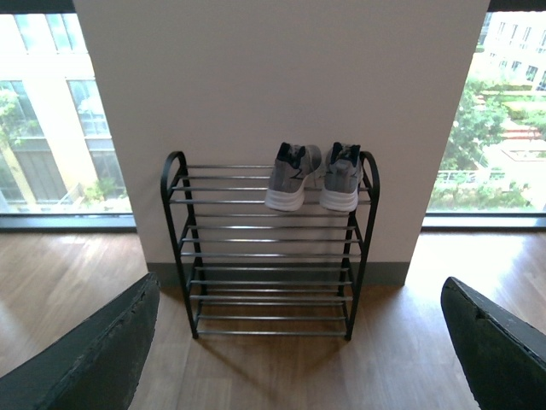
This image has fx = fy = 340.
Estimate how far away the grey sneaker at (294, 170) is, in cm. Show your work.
Physical size ≈ 15.3 cm
Edge pixels: (281, 210), (302, 146)
Apparent size = √((302 − 281)² + (210 − 146)²) = 67 px
Distance = focal length × physical size / apparent size = 340 × 15.3 / 67 = 77.6 cm
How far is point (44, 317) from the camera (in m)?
1.052
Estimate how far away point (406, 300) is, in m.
1.143
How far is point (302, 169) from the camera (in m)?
0.745
